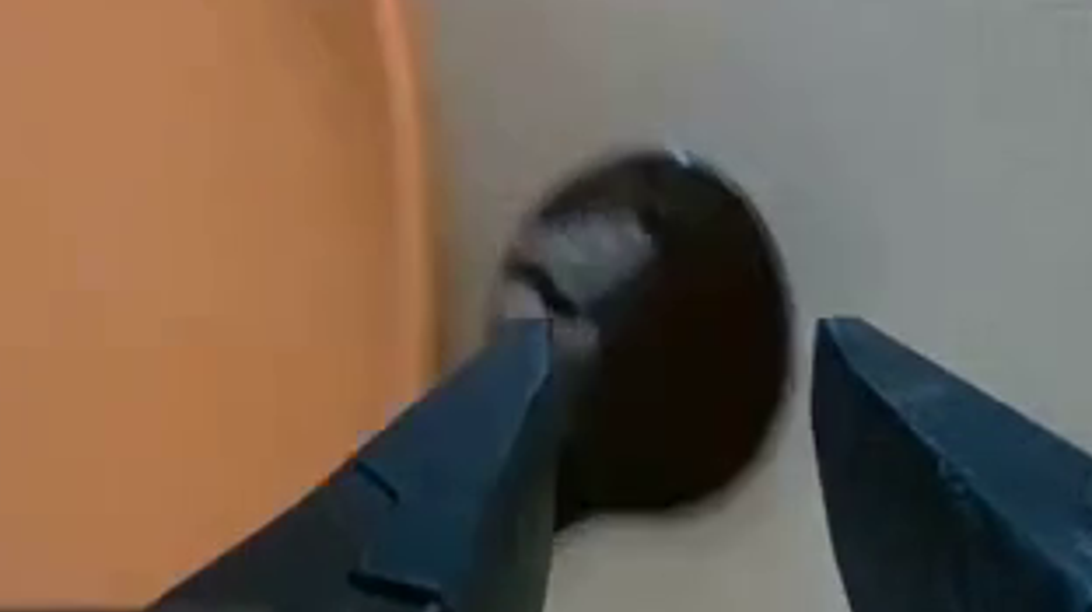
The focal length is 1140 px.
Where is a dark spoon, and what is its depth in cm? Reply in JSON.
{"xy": [666, 375], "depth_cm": 13.7}
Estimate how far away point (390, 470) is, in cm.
7.3
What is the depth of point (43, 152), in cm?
17.9
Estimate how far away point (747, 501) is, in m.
0.143
